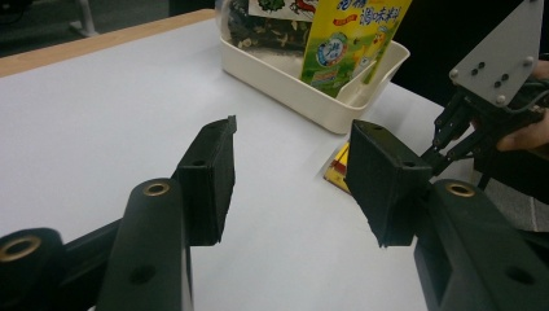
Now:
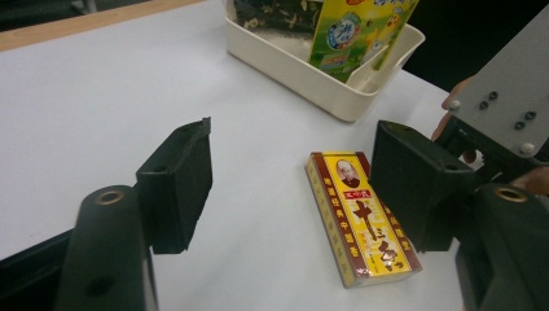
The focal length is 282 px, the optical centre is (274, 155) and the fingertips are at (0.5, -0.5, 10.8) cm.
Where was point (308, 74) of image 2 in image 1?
[300, 90]
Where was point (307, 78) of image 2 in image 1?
[299, 93]
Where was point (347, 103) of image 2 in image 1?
[338, 116]
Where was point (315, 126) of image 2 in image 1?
[309, 139]
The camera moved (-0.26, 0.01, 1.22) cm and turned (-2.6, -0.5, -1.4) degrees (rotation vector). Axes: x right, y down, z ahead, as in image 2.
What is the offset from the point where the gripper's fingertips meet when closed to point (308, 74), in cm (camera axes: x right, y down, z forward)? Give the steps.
In image 1: (300, 90)
Lens distortion: small
Corrected for the turn = (300, 90) rotated by (2.6, 0.5, 1.4) degrees = (305, 77)
Shift in x = 305 - 308 = -3 px, too small to triangulate
Depth ≈ 33.1 cm
Right of the camera = (x - centre x) × depth / focal length = (308 - 274) × 33.1 / 282 = 4.0 cm
Down from the camera = (y - centre y) × depth / focal length = (74 - 155) × 33.1 / 282 = -9.5 cm
Offset = (right, down, depth) - fingertips = (4.0, -9.5, 33.1) - (0.5, -0.5, 10.8) = (3.5, -9.0, 22.3) cm
Between the fingers? no
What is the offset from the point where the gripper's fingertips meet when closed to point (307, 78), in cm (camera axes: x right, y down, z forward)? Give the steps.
In image 1: (299, 93)
Lens distortion: small
Corrected for the turn = (299, 93) rotated by (2.6, 0.5, 1.4) degrees = (303, 80)
Shift in x = 303 - 307 = -4 px, too small to triangulate
Depth ≈ 33.5 cm
Right of the camera = (x - centre x) × depth / focal length = (307 - 274) × 33.5 / 282 = 3.9 cm
Down from the camera = (y - centre y) × depth / focal length = (78 - 155) × 33.5 / 282 = -9.1 cm
Offset = (right, down, depth) - fingertips = (3.9, -9.1, 33.5) - (0.5, -0.5, 10.8) = (3.4, -8.6, 22.7) cm
Between the fingers? no
